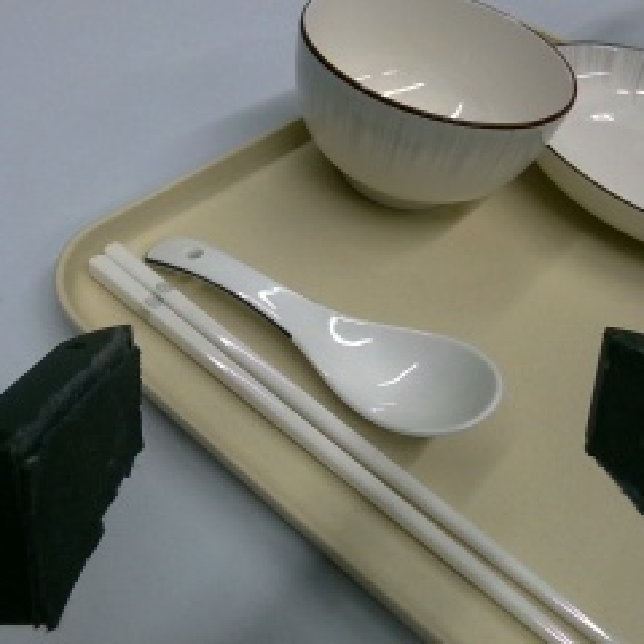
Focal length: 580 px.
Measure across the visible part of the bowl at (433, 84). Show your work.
Real span ~ 11.0 cm
Edges: (301, 104), (570, 104)
Span in pixels = 570 - 301 = 269 px
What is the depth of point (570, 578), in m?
0.170
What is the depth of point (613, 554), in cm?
17.7
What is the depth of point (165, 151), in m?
0.273
